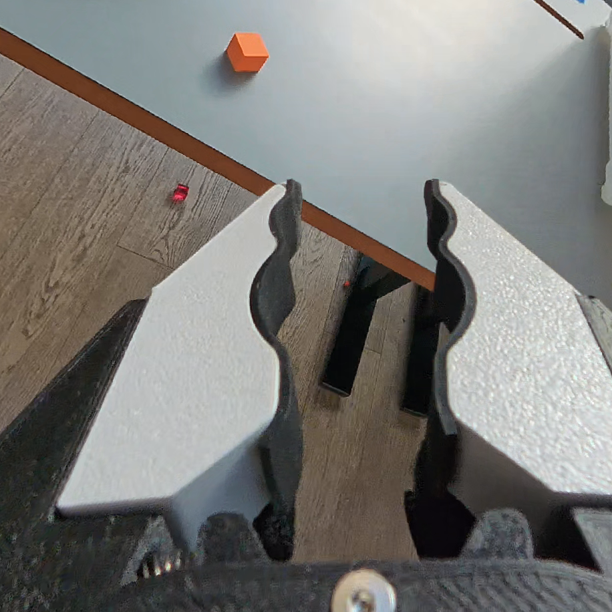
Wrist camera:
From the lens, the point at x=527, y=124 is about 66.2 cm away.
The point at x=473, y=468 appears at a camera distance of 7.1 cm.
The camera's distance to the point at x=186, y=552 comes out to 7.4 cm.
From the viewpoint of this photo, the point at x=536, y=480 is 6.5 cm away.
